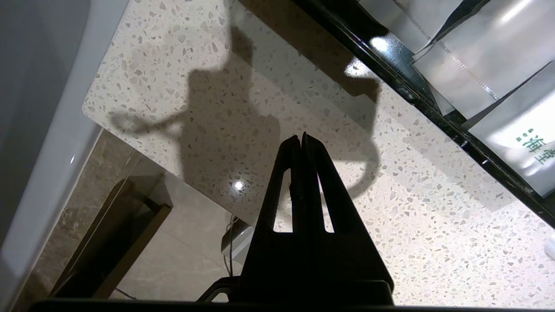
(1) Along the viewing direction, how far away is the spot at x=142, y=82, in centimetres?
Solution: The spot at x=142, y=82 sits about 18.1 cm away.
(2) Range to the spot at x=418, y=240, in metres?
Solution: It's about 0.214 m away.
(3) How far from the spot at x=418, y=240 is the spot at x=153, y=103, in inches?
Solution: My estimate is 8.5 in.
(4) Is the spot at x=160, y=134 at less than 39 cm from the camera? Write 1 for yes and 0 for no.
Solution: 1
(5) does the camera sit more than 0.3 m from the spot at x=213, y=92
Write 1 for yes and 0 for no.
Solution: 0
